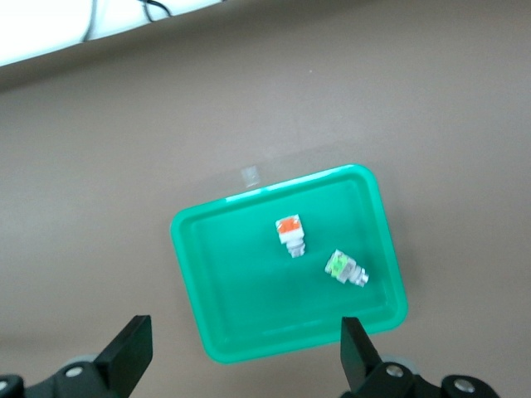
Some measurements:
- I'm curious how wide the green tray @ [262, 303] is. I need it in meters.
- Roughly 0.329 meters.
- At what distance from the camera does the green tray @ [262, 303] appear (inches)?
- Roughly 21.2 inches from the viewpoint.
